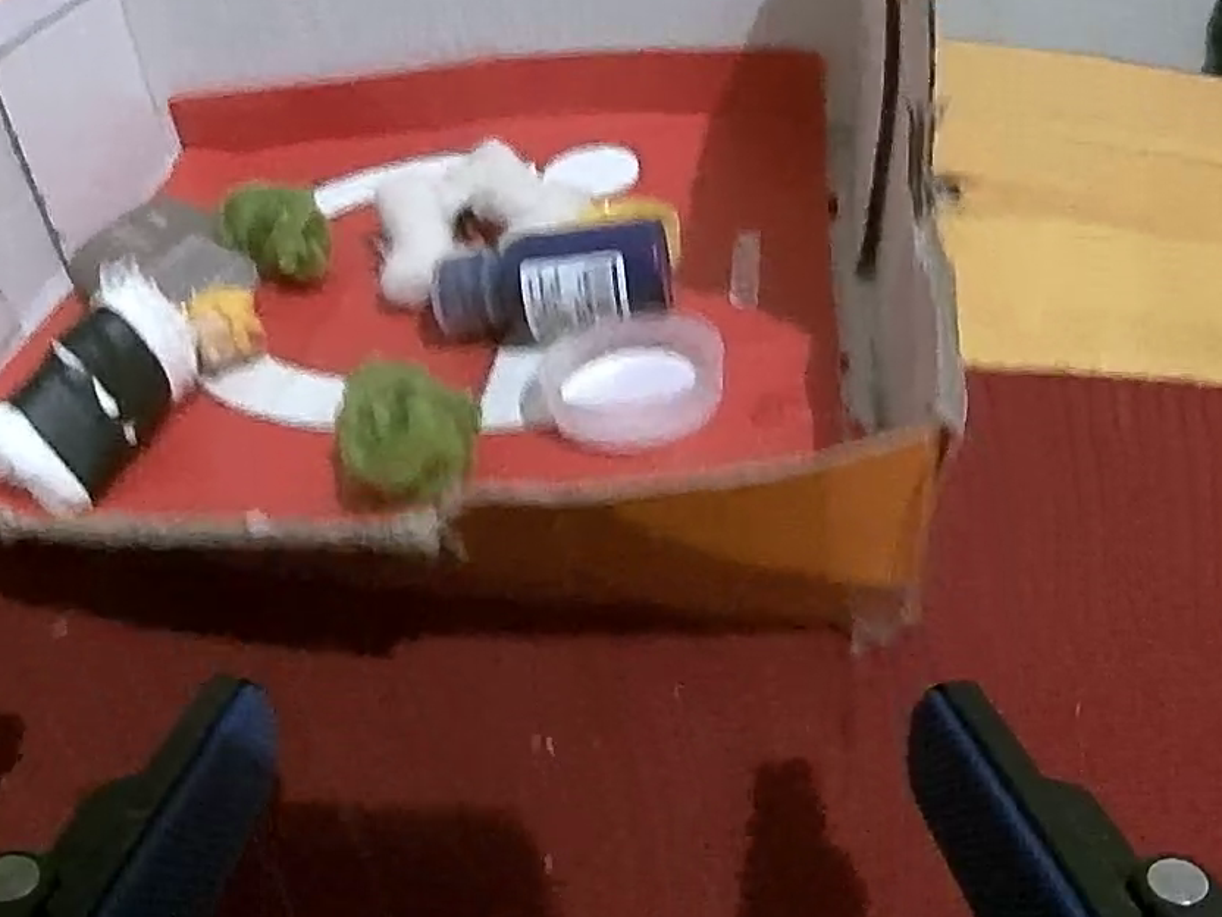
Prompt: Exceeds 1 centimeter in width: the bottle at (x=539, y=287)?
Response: yep

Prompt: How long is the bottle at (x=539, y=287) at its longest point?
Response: 6.2 centimeters

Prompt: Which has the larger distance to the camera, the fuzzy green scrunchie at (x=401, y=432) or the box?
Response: the box

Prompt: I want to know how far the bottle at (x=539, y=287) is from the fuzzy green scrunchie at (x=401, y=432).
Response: 5.7 centimeters

